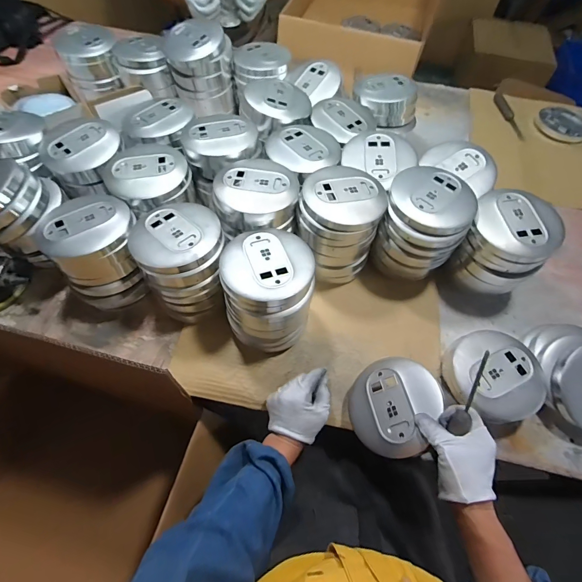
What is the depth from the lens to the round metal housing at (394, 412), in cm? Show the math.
Edge pixels: (395, 357), (395, 459)
Real span across the line of sight ≈ 14.7 cm
Span in pixels = 459 - 357 = 102 px
Focal length ≈ 340 px
Distance = focal length * real span / span in pixels = 340 * 14.7 / 102 = 49.0 cm
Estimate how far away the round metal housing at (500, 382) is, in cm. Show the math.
Edge pixels: (442, 377), (544, 377)
Real span across the line of sight ≈ 16.4 cm
Span in pixels = 544 - 442 = 102 px
Distance = focal length * real span / span in pixels = 340 * 16.4 / 102 = 54.7 cm
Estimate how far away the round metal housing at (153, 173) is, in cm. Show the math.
Edge pixels: (101, 176), (192, 176)
Real span across the line of sight ≈ 16.0 cm
Span in pixels = 192 - 101 = 91 px
Distance = focal length * real span / span in pixels = 340 * 16.0 / 91 = 59.8 cm
